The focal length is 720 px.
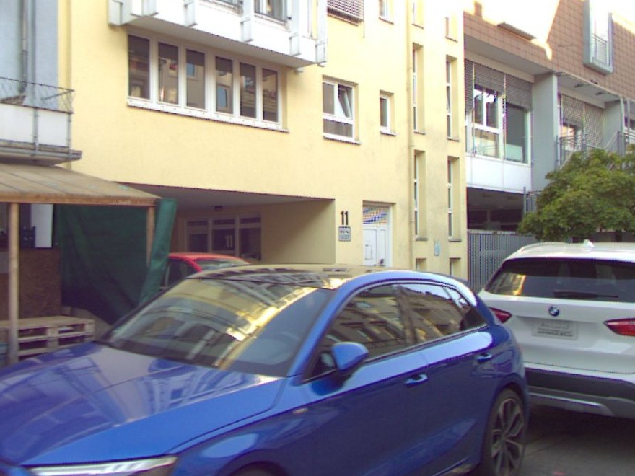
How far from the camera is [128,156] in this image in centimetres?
1232

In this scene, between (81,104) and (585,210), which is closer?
(81,104)

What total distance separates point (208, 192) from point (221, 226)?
4.34 metres

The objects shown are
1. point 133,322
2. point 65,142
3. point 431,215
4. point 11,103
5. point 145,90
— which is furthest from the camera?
point 431,215

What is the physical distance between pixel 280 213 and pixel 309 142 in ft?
8.01

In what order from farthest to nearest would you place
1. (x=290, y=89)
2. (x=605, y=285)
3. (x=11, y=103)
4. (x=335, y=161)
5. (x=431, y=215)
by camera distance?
(x=431, y=215) → (x=335, y=161) → (x=290, y=89) → (x=11, y=103) → (x=605, y=285)

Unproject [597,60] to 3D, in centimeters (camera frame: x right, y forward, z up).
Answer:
(1037, 3042, 655)

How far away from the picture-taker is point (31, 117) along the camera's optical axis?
10.6 meters

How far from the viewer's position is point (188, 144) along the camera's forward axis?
1345 centimetres

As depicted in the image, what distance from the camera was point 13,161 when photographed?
10.5 metres

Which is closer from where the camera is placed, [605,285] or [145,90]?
[605,285]

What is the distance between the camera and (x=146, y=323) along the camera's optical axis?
14.2 ft

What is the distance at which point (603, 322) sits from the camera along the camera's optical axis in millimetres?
6081

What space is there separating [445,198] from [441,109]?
2.39 metres

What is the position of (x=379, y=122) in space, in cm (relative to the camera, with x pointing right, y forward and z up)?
(146, 1864, 278)

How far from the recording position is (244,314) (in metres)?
5.15

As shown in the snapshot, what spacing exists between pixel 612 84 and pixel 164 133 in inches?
767

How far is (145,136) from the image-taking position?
12.6 m

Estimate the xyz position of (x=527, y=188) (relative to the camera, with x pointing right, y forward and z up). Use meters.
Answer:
(7.27, 27.85, 1.71)

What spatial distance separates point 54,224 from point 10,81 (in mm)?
2262

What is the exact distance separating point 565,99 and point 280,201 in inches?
660

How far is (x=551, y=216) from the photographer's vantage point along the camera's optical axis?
60.3ft

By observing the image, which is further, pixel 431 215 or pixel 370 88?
pixel 431 215
